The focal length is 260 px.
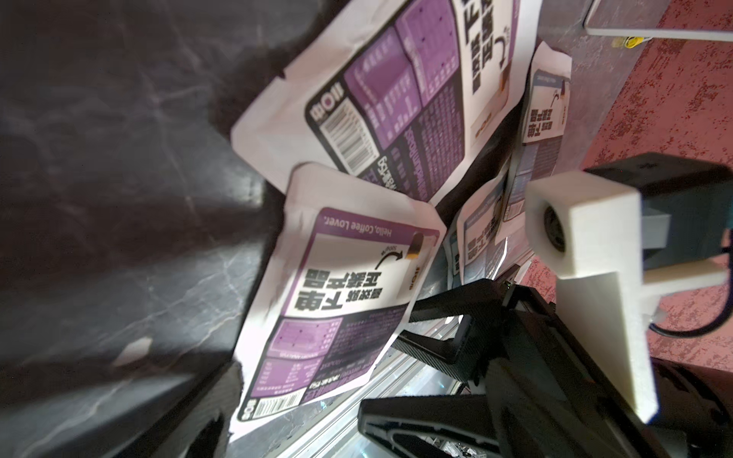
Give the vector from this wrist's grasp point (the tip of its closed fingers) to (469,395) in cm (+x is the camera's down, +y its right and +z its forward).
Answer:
(1.4, 4.3, 1.0)

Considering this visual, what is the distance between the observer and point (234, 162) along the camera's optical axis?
0.068 metres

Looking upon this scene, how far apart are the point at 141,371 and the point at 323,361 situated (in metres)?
0.064

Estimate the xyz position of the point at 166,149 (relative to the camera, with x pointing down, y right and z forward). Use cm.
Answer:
(-1.6, -4.3, 5.7)

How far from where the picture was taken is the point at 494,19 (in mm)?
94

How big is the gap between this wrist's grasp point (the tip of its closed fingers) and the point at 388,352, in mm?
131

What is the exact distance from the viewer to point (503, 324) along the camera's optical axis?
0.150 meters

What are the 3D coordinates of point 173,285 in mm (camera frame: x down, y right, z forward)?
(15, -52, 70)

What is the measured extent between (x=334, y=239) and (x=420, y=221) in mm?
50

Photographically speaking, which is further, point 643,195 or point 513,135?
point 513,135

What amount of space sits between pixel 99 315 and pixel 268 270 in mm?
42

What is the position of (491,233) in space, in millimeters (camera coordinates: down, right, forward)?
(5, 97, 196)

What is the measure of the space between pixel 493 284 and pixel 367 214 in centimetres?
11.2

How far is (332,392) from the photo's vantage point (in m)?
0.140

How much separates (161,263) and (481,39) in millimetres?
123

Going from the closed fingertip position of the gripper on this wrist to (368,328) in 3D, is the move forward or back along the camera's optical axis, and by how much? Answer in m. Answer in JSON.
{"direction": "forward", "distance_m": 0.031}

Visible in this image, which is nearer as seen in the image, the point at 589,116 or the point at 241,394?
the point at 241,394

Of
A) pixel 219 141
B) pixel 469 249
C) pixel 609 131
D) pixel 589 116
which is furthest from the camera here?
pixel 609 131

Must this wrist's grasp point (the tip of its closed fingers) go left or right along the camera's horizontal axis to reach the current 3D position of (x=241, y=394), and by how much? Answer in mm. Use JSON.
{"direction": "left", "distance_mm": 47}

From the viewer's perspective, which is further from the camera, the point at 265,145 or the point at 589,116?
the point at 589,116

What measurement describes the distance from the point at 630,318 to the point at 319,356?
4.54 inches

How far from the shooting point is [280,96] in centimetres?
6.5

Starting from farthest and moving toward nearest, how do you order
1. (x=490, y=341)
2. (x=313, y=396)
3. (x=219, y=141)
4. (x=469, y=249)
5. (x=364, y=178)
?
1. (x=469, y=249)
2. (x=490, y=341)
3. (x=313, y=396)
4. (x=364, y=178)
5. (x=219, y=141)

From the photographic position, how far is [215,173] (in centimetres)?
6.5

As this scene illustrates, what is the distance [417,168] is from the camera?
0.348ft

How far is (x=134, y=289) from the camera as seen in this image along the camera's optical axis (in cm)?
6.4

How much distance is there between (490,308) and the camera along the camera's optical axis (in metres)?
0.151
